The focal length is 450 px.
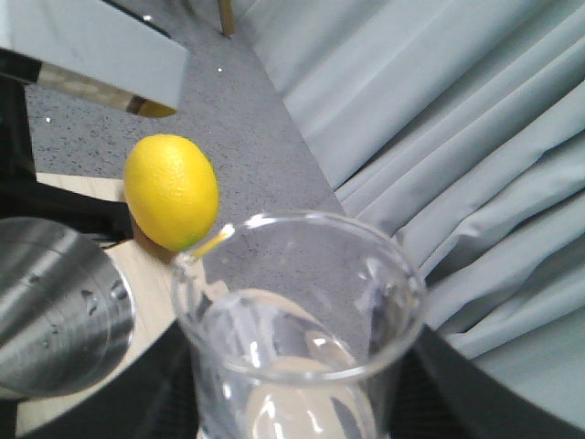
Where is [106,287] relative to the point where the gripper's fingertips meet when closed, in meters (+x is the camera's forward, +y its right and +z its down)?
(0.024, -0.060, -0.007)

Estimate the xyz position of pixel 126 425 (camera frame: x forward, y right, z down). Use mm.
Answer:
(64, -24, 31)

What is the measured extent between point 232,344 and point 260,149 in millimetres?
508

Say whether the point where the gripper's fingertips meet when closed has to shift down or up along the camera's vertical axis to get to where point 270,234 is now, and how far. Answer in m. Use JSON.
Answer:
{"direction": "up", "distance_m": 0.025}

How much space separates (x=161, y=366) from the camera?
0.081 metres

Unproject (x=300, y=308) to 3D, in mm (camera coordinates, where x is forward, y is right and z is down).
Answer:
(130, 1, 29)

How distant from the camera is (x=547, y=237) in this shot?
49.4cm

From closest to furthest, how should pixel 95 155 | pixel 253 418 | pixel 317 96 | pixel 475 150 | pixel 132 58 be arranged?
pixel 253 418 < pixel 132 58 < pixel 95 155 < pixel 475 150 < pixel 317 96

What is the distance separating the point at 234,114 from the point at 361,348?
0.531 metres

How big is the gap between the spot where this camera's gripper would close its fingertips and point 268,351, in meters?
0.019

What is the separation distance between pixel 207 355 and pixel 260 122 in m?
0.575

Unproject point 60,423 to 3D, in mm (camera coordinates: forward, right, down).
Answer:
(64, -34, 31)

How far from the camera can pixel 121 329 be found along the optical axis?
0.138 m

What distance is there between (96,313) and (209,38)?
0.627 meters

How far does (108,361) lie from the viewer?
0.426 feet

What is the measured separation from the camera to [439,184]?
592 mm

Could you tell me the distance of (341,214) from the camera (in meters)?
0.655

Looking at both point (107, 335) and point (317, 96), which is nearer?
point (107, 335)

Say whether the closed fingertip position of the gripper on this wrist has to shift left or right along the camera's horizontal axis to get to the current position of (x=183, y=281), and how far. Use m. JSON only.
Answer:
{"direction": "left", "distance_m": 0.027}

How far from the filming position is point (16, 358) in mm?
118

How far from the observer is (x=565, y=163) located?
492 mm

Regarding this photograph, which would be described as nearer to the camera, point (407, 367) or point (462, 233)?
point (407, 367)

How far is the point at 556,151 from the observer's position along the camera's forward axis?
19.84 inches

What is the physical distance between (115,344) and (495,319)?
19.80 inches

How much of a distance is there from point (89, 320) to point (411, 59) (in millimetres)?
582

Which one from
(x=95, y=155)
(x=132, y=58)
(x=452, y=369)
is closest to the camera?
(x=452, y=369)

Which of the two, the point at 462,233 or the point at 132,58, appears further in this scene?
the point at 462,233
